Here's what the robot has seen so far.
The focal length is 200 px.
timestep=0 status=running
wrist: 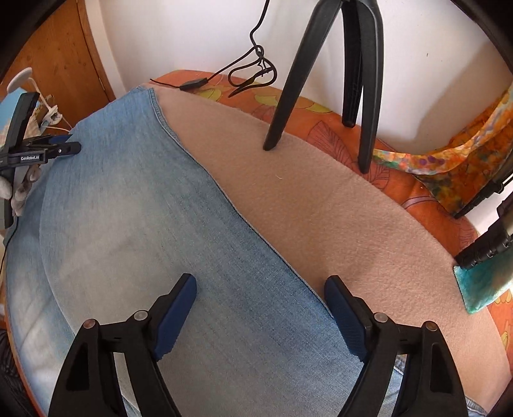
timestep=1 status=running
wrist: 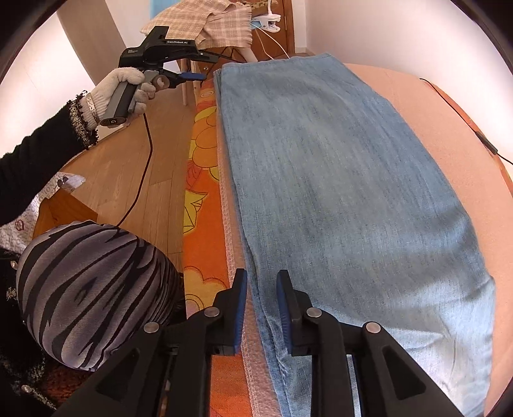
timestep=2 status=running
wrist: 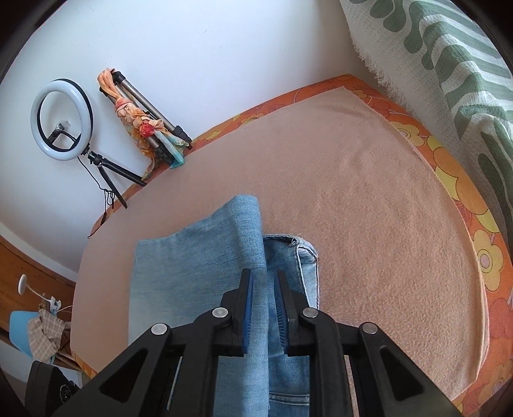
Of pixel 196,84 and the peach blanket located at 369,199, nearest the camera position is the peach blanket located at 369,199.
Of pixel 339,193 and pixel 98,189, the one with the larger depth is pixel 98,189.
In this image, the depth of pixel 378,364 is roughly 4 cm.
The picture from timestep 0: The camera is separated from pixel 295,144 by 18 cm.
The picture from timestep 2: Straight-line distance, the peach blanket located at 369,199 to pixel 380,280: 9 cm.
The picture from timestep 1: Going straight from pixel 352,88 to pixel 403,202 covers 19 cm.
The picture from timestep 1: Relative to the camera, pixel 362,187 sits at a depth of 15 cm.
